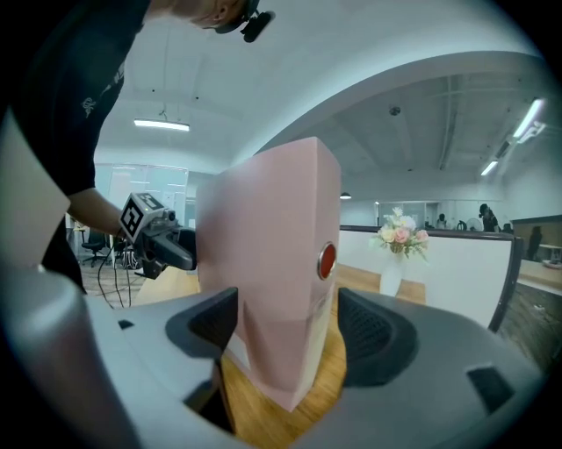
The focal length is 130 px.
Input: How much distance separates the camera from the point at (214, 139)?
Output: 331.8 cm.
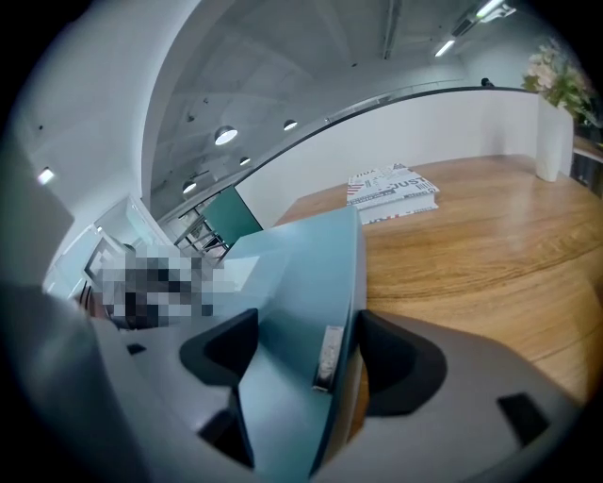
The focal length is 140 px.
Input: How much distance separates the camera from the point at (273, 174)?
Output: 62.3 cm.
